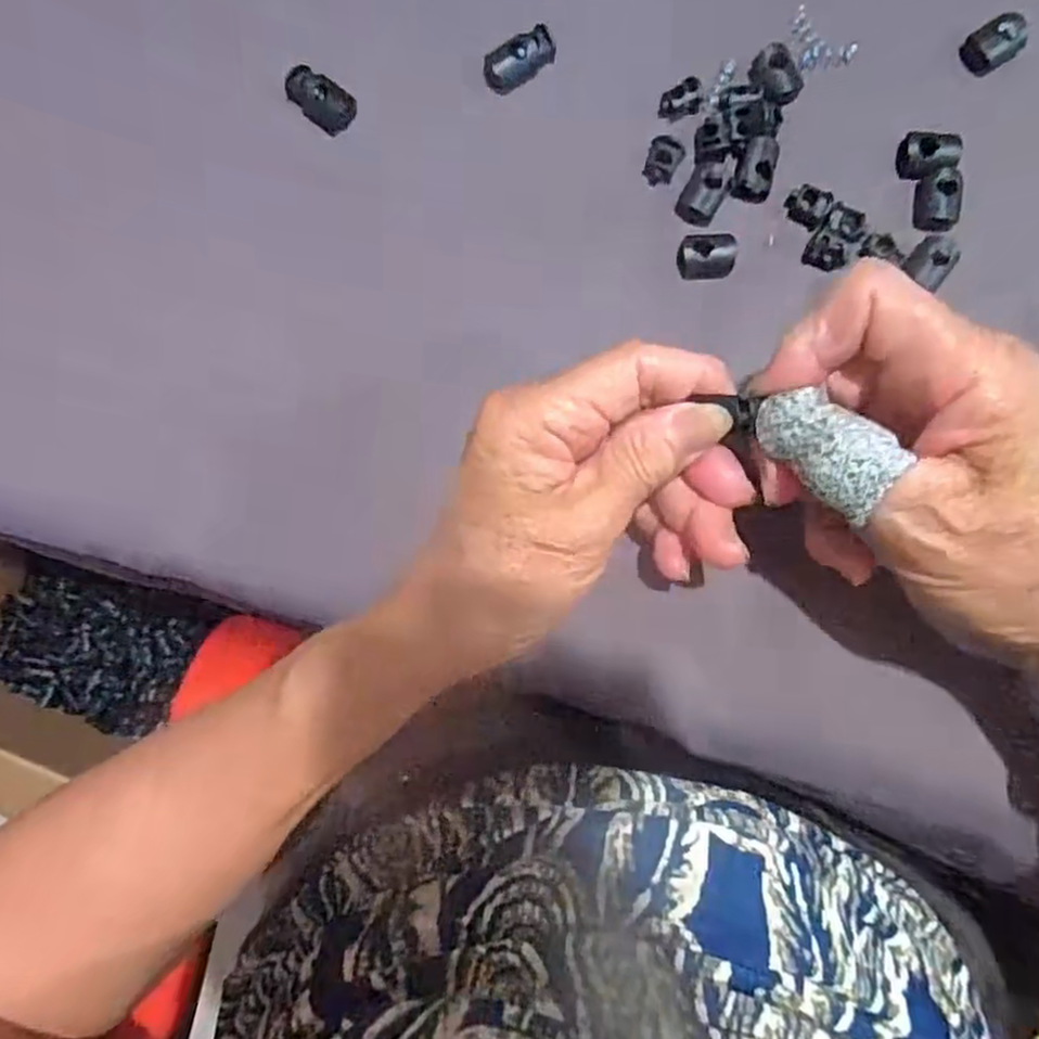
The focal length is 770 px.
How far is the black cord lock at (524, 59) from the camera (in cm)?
29.9
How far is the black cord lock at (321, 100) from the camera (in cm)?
30.3
